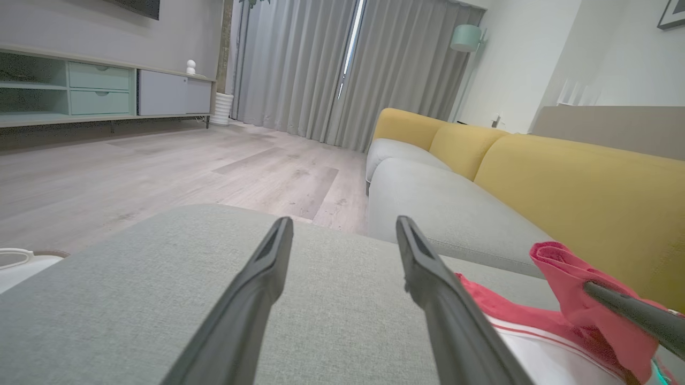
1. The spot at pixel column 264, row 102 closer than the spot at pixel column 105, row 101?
Nope
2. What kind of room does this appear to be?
A living room
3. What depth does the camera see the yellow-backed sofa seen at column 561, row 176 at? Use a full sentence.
Relative to the camera, the yellow-backed sofa seen at column 561, row 176 sits at a depth of 0.94m.
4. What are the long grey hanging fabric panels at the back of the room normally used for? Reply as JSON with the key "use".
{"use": "covering a window to block light and give privacy"}
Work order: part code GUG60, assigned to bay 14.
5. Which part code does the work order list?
The work order lists part code GUG60.
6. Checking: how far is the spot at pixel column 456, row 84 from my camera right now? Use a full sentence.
In this image, the depth of the spot at pixel column 456, row 84 is roughly 3.41m.
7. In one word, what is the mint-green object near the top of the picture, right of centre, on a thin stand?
Lamp
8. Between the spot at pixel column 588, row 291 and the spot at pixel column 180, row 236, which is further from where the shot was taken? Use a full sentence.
Looking at the spot at pixel column 180, row 236 and the spot at pixel column 588, row 291, the one further back is the spot at pixel column 180, row 236.
